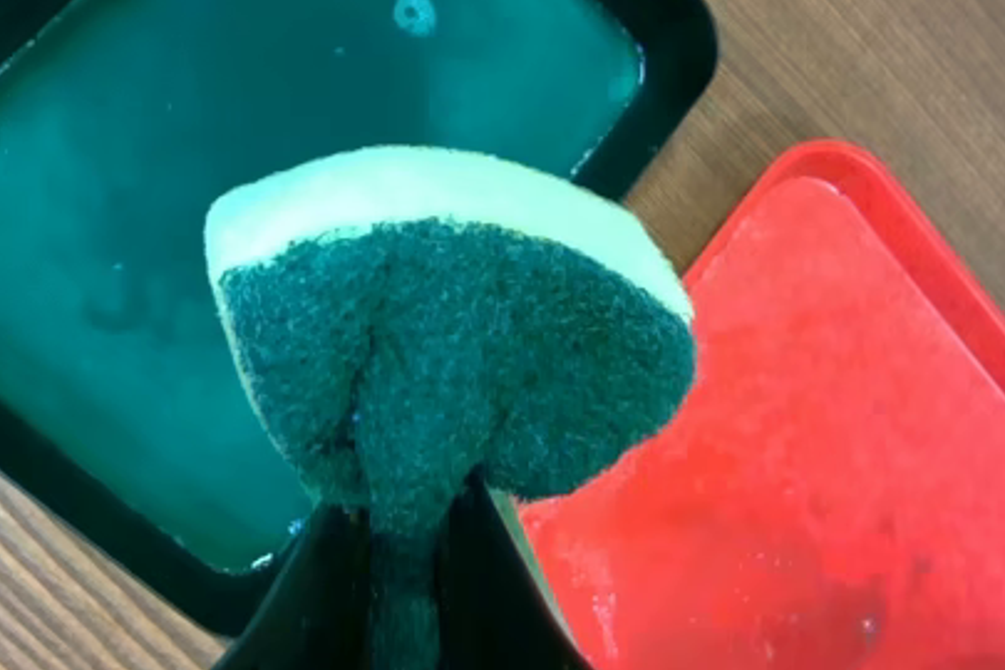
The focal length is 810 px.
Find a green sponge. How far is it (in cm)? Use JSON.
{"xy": [447, 313], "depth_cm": 7.6}
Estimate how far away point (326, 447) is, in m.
0.083
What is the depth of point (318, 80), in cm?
28.8
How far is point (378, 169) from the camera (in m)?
0.080
